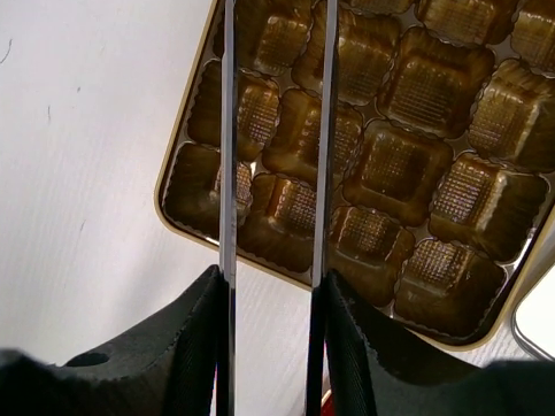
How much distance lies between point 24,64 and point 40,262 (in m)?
0.139

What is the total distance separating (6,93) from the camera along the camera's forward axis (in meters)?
0.319

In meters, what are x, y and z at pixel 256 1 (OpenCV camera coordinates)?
(-0.011, -0.105, 0.233)

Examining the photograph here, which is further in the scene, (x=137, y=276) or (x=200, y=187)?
(x=137, y=276)

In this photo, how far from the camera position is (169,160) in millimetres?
232

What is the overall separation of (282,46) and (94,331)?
0.232 metres

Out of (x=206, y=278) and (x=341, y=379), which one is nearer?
(x=341, y=379)

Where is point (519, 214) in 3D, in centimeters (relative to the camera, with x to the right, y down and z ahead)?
(11.6, 0.3, 21.3)

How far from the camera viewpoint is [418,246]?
24.9cm

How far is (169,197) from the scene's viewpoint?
9.37 inches

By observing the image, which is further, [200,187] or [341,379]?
[200,187]

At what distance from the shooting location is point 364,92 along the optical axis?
24.7 cm

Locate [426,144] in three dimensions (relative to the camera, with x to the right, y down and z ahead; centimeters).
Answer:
(8.1, -3.4, 24.5)

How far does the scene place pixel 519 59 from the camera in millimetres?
191

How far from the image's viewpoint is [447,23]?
23.3 centimetres

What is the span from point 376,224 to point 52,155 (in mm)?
226

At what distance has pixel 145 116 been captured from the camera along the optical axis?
0.295 meters

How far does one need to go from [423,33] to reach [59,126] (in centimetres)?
24.1

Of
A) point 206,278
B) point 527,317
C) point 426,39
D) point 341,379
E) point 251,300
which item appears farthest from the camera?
point 251,300

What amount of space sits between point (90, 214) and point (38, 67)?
0.350 ft

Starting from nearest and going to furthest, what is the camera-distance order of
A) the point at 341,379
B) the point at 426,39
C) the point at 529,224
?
the point at 341,379 < the point at 529,224 < the point at 426,39

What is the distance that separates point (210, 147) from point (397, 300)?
12.9 cm

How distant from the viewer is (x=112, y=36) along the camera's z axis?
296 mm
